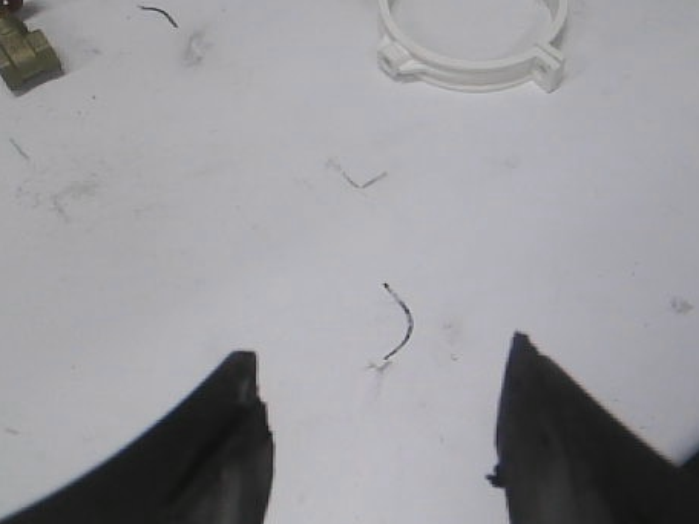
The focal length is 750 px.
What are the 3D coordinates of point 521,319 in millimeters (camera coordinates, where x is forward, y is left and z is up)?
(372, -86, -29)

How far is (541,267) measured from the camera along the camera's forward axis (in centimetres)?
38.6

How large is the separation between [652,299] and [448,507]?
14.7cm

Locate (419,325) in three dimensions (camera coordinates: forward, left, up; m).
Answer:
(0.374, -0.035, -0.032)

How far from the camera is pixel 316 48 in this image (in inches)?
18.59

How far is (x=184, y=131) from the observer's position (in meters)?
0.445

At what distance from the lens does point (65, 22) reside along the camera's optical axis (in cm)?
49.4

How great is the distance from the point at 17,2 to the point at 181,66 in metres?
0.112

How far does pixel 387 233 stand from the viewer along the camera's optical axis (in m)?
0.402

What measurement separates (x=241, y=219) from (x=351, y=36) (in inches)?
5.90

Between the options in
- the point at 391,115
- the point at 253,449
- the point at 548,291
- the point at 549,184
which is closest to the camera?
the point at 253,449

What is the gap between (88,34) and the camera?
488 millimetres

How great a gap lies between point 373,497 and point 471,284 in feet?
0.381

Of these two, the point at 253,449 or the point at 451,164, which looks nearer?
the point at 253,449

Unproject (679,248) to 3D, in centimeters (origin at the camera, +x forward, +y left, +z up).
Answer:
(38.6, -17.3, 0.7)

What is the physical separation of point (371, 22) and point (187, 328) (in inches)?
9.18

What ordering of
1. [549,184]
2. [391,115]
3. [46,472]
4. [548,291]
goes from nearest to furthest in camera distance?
1. [46,472]
2. [548,291]
3. [549,184]
4. [391,115]

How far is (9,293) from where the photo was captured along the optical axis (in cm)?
39.8

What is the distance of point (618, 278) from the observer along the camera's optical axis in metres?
0.380

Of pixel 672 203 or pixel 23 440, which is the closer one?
pixel 23 440

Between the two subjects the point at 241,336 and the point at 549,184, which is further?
the point at 549,184

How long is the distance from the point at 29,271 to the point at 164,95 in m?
0.131

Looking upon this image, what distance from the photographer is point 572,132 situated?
429mm
